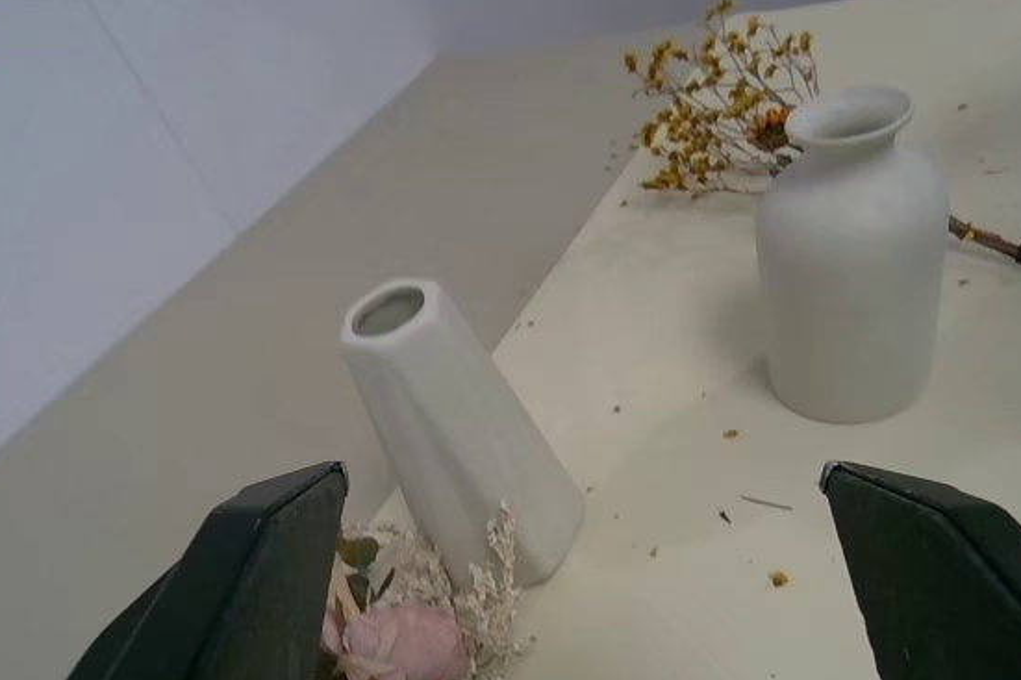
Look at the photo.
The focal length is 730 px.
* **width of the squat vase seen at (853, 264) (millimetres):** 72
* **distance camera to the squat vase seen at (853, 264) (millimetres):** 291
